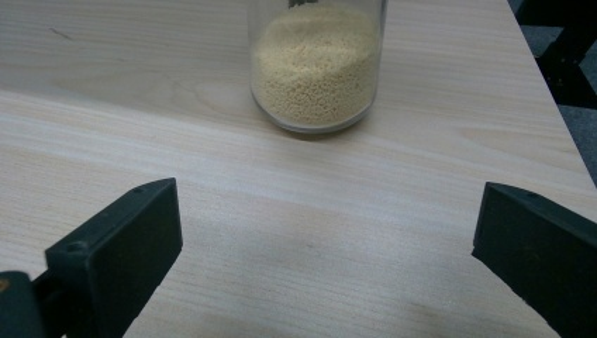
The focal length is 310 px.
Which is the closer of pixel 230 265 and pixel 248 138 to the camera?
pixel 230 265

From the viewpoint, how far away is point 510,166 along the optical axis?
0.670ft

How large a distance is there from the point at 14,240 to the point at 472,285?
24.8cm

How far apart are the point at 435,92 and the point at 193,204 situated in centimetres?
21.3

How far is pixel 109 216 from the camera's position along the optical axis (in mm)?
70

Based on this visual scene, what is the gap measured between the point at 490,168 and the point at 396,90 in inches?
3.87

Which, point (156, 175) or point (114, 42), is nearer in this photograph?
point (156, 175)

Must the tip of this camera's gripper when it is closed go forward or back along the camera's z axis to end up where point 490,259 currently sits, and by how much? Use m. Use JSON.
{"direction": "back", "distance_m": 0.023}

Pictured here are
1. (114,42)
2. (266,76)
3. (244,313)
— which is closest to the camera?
(244,313)

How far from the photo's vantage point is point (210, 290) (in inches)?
6.01

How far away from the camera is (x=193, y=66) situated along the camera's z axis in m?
0.285

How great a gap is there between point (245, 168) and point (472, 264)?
0.472 feet

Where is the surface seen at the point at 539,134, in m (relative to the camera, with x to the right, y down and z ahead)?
(0.178, -0.025, 0.224)

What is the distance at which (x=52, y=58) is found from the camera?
0.294 meters

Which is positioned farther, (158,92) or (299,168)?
(158,92)

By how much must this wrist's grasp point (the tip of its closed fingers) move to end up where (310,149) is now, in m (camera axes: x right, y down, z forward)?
(0.000, -0.020, 0.104)

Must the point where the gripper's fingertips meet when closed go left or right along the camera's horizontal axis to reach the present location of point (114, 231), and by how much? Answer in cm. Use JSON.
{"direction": "left", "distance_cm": 4.8}

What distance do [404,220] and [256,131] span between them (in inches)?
4.72

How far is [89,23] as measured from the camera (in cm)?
34.2

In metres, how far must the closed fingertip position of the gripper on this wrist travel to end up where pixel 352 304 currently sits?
0.072

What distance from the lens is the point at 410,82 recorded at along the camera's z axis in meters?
0.269

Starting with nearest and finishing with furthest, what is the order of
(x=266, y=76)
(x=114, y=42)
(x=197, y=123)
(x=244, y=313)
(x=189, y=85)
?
(x=244, y=313), (x=266, y=76), (x=197, y=123), (x=189, y=85), (x=114, y=42)

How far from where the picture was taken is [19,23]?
33.9 cm

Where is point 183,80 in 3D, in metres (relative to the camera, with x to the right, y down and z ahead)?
(-0.101, -0.078, 0.270)

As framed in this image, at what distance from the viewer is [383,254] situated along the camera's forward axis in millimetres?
166

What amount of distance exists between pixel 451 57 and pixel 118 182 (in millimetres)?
305

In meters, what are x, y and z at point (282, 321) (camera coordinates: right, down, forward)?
(-0.007, 0.072, 0.144)
